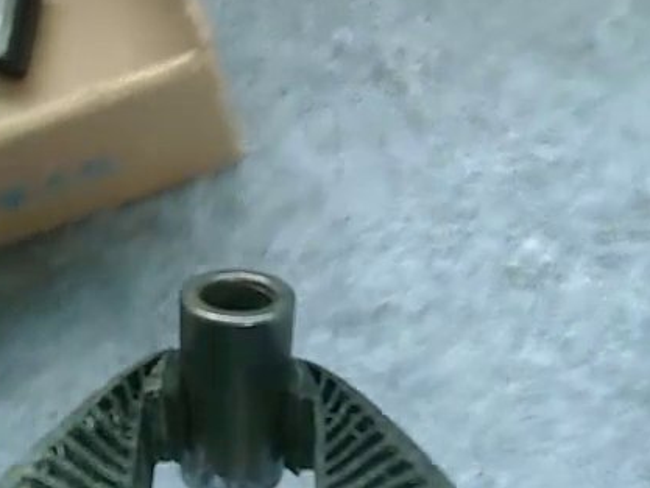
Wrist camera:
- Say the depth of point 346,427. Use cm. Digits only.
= 10.4
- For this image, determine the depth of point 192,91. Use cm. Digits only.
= 16.6
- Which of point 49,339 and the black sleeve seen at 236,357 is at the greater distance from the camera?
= point 49,339
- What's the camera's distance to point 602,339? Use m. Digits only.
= 0.180
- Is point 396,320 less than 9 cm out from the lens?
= no
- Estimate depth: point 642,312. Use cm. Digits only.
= 18.1
